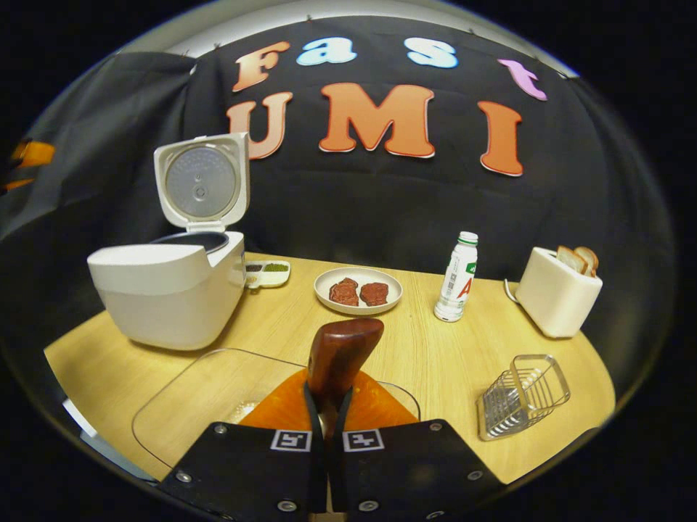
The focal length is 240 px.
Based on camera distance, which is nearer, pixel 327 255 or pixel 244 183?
pixel 244 183

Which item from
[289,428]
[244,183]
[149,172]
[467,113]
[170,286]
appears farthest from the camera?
[149,172]

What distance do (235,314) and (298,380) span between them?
1.158 feet

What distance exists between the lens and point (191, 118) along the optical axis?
689 millimetres

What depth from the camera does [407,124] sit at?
566 mm

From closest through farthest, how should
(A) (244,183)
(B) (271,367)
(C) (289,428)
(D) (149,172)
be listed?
(C) (289,428)
(B) (271,367)
(A) (244,183)
(D) (149,172)

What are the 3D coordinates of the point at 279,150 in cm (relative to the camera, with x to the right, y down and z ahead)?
(-22.0, -42.1, 66.4)

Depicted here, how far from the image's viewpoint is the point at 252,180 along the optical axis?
0.721m

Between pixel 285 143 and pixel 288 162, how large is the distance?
7.9cm

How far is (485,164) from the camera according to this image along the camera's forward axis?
0.560 metres

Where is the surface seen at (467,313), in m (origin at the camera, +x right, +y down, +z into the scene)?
(0.261, 0.126, 0.442)

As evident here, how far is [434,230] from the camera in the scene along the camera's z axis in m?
0.670

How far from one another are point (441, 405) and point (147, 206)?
3.970 feet

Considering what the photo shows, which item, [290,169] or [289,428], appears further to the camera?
[290,169]

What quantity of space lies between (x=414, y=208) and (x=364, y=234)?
0.183m

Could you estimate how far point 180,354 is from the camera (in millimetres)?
270

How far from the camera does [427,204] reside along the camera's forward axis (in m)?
0.647

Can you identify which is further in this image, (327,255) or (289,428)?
(327,255)

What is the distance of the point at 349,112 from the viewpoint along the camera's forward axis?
0.578 metres

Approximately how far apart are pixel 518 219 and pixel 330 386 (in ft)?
2.561

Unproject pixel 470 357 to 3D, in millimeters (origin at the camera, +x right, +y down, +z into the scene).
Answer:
(204, 175, 308)

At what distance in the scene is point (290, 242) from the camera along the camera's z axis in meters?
0.778

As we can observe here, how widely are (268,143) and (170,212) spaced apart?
435 millimetres
